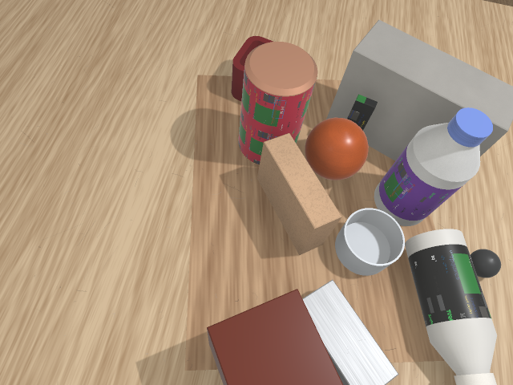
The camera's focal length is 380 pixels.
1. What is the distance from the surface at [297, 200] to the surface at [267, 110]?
8.7 cm
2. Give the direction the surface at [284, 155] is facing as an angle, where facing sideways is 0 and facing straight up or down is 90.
90°
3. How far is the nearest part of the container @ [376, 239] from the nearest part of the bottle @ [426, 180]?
1.8 cm
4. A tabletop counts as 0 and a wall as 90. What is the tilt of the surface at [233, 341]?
0°
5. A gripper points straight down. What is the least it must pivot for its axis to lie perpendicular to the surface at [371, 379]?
0°
